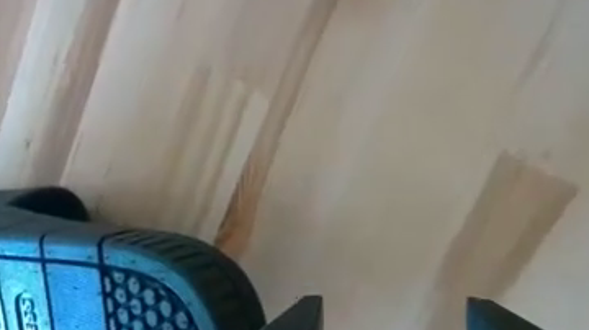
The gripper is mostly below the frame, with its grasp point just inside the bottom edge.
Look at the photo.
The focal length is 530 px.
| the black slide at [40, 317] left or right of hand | left |
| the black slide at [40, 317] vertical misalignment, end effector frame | 3 centimeters down |
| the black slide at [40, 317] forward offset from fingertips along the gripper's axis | 5 centimeters |
